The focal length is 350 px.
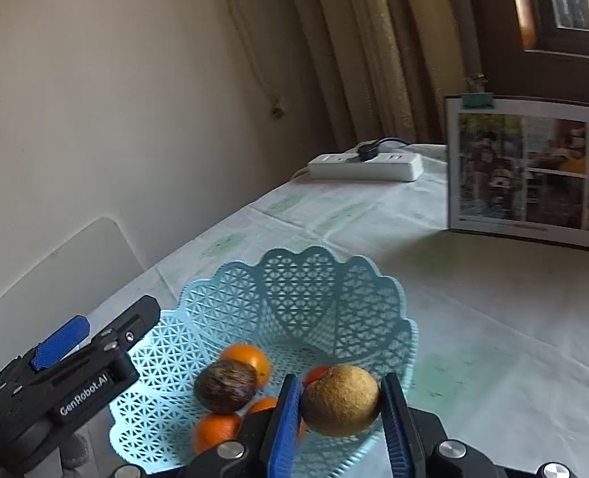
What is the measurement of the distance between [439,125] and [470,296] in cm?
59.2

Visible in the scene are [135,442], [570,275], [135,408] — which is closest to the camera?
[135,442]

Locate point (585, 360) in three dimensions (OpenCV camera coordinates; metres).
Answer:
(0.199, 0.076, 0.165)

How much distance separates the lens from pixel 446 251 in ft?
1.047

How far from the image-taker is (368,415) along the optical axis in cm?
10.0

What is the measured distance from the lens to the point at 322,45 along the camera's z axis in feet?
2.565

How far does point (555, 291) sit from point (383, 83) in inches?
24.81

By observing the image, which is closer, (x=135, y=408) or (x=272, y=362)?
(x=135, y=408)

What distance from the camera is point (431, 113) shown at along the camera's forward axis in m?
0.729

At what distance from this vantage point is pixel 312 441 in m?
0.189

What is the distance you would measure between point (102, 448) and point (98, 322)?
0.724ft

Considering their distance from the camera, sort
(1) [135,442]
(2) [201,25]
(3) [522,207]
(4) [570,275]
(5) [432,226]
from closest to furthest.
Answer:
(1) [135,442], (4) [570,275], (3) [522,207], (5) [432,226], (2) [201,25]

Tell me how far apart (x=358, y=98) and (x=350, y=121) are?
0.235 ft

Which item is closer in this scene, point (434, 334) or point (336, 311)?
point (434, 334)

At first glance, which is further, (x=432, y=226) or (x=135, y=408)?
(x=432, y=226)

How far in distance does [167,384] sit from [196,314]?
6.8cm

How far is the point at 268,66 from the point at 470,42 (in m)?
0.486

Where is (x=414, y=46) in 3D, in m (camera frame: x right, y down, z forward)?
(0.246, -0.442, 0.660)

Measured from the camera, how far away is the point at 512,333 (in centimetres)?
21.1

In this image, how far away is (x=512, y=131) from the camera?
0.911ft

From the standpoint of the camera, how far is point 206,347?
284mm

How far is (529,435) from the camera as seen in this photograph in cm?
14.4

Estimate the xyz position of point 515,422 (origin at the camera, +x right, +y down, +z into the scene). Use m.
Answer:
(0.131, 0.107, 0.155)
